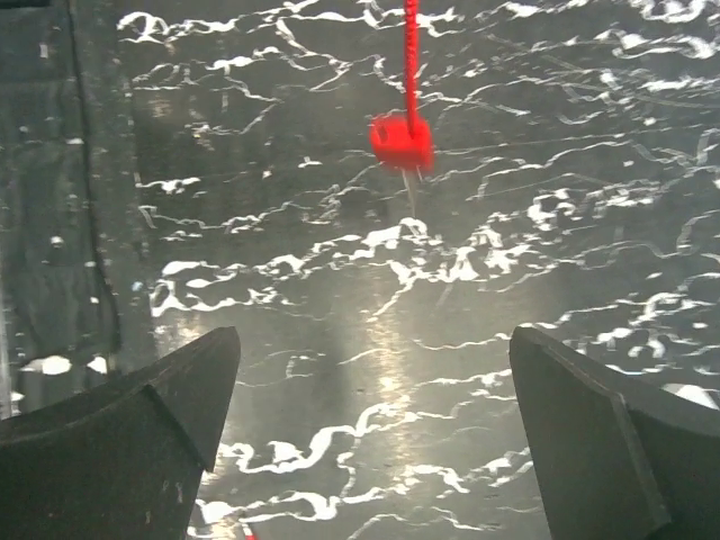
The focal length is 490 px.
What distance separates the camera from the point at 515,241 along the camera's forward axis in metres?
0.402

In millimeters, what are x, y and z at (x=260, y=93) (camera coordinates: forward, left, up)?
(398, 80, 142)

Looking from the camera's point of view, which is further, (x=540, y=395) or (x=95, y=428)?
(x=540, y=395)

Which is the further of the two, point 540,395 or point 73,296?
point 73,296

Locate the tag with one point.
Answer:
(401, 141)

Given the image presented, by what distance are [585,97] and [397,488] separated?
14.60 inches

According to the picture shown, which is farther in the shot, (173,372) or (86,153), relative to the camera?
(86,153)

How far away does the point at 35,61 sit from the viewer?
0.384 metres

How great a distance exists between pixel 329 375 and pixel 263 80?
0.792 ft

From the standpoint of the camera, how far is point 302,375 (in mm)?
368

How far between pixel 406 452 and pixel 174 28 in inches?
15.03

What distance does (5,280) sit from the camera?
0.356 metres

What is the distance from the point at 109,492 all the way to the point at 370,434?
30.2cm

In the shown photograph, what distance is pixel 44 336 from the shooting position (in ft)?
1.164

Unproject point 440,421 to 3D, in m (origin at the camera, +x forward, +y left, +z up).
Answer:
(0.373, -0.063, -0.117)

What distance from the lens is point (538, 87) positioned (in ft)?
1.399

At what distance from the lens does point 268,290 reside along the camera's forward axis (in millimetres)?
374

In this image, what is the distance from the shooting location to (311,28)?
0.411 m
